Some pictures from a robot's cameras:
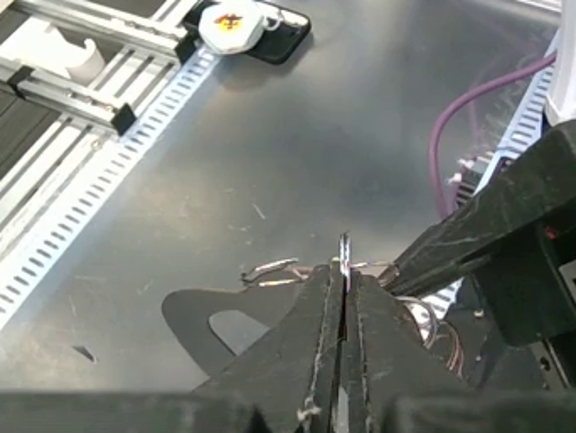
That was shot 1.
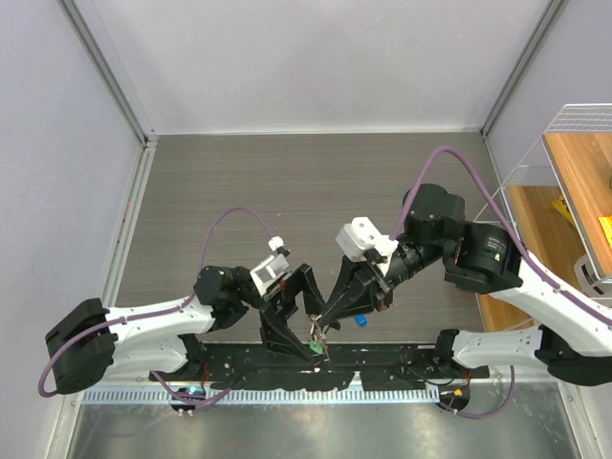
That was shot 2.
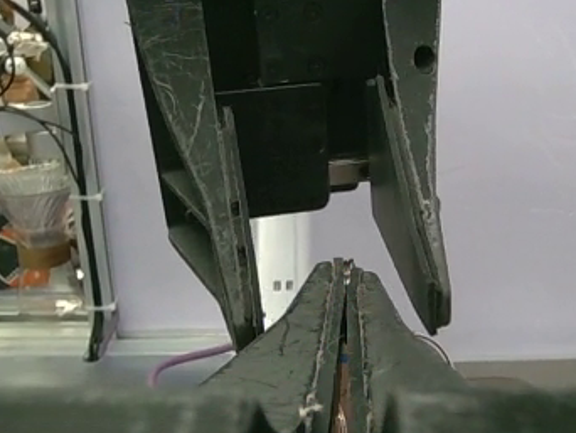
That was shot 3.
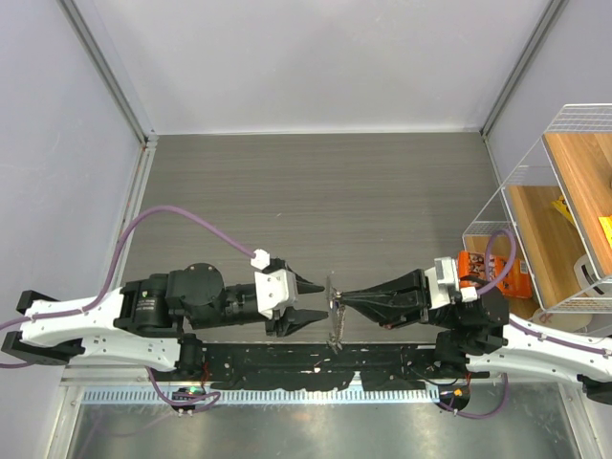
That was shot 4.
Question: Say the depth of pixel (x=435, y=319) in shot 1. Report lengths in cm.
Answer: 54.8

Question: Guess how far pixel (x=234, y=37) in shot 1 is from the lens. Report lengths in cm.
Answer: 73.9

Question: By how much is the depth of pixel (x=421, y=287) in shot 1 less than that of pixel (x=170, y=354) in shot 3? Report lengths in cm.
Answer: 60.7

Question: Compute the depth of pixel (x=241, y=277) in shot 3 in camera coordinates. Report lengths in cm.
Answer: 18.0

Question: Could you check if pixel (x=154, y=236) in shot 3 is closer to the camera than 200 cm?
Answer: yes

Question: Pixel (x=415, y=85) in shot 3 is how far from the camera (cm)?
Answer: 19.7

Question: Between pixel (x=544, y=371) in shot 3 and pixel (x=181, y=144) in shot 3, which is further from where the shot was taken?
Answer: pixel (x=544, y=371) in shot 3

